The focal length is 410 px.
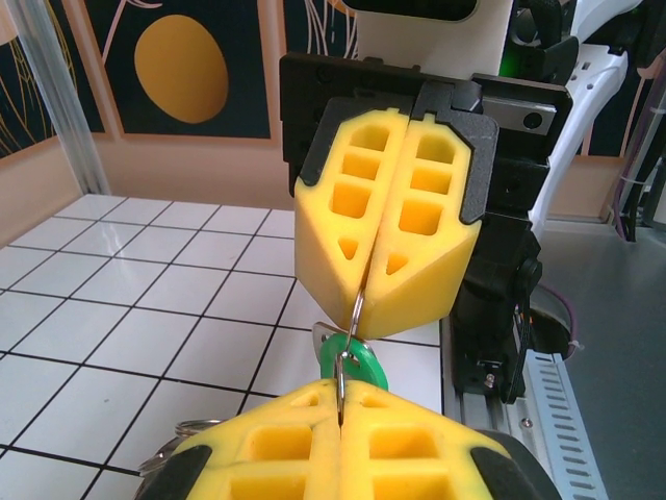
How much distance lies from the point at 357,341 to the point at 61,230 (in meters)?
0.77

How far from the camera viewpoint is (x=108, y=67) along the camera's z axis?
74.8cm

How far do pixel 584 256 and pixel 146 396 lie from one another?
2.054 feet

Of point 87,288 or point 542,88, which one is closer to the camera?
point 542,88

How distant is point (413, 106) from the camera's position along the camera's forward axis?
13.2cm

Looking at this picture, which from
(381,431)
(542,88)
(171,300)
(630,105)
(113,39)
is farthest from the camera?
(113,39)

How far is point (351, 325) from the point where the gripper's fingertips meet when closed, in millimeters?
18

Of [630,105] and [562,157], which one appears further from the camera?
[630,105]

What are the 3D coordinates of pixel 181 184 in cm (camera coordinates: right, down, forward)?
(-30.9, -13.9, 84.9)

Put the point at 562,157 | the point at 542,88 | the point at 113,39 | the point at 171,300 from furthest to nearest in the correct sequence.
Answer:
the point at 113,39 > the point at 171,300 > the point at 562,157 > the point at 542,88

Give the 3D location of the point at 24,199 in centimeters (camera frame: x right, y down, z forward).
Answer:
(-56.1, -9.7, 74.6)

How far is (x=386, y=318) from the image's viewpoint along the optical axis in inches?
4.08

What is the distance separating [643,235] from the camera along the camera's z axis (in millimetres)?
661

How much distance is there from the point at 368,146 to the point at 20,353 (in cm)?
53.6

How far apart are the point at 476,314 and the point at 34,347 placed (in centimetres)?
51.4

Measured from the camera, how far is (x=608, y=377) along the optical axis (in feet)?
1.43

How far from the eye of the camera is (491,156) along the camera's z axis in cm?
11.7

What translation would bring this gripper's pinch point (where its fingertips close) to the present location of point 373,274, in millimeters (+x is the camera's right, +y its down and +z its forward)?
(9, -29, 7)

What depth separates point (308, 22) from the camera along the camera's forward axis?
0.65 meters

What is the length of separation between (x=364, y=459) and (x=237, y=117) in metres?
0.77

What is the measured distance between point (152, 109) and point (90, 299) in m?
0.40

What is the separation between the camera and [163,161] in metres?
0.83

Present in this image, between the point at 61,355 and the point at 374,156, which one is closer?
the point at 374,156

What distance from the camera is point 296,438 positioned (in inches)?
2.85

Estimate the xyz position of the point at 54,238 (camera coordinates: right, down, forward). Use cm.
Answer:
(-46.8, -2.4, 69.1)

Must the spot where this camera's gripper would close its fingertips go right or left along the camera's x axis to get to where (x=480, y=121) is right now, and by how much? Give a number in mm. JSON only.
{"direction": "right", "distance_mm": 44}

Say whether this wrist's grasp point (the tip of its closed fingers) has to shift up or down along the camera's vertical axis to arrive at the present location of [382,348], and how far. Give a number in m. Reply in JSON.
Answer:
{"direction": "down", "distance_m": 0.077}
